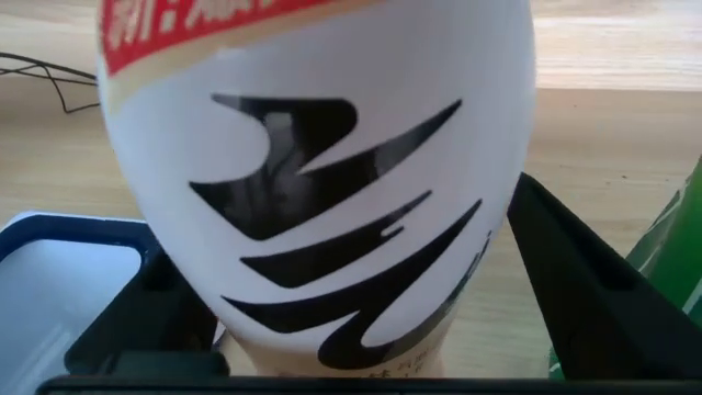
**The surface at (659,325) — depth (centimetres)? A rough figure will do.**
7 centimetres

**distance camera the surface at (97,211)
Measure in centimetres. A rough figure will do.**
25 centimetres

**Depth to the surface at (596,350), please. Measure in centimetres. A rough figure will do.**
7 centimetres

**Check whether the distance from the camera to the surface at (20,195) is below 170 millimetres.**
Nope

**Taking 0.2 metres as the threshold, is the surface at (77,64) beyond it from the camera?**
Yep

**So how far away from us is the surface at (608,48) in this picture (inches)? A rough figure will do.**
11 inches

